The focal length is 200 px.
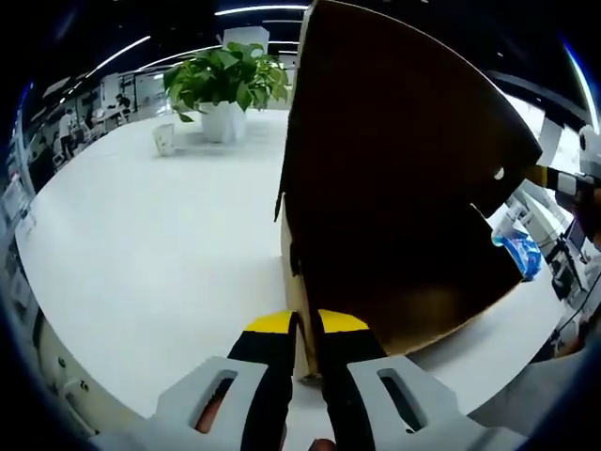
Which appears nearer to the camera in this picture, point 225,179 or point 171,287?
point 171,287

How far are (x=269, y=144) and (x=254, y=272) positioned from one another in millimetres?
416

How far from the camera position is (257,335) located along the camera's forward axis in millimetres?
79

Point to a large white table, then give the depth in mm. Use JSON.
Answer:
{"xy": [161, 244], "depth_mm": 224}

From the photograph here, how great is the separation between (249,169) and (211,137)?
0.229m

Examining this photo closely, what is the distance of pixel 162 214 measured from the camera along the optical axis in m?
0.266

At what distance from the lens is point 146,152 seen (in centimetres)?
45.1

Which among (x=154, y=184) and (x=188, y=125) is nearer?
(x=154, y=184)

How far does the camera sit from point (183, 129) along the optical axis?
0.623 metres

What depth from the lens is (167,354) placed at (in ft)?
0.418

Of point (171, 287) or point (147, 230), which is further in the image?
point (147, 230)

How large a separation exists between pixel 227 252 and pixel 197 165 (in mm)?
277

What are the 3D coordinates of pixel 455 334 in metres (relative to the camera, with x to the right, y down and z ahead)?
(0.190, 0.143, 0.172)

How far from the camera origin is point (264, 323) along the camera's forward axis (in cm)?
8.9

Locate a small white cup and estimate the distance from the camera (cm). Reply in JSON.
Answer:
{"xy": [163, 139], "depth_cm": 39.7}

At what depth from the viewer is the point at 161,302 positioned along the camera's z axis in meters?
0.167

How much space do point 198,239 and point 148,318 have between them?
0.129 metres

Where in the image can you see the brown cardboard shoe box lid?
[405, 179]

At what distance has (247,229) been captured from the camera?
0.886 ft

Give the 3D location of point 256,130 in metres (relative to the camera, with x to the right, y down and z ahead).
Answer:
(-0.178, -0.326, 0.621)
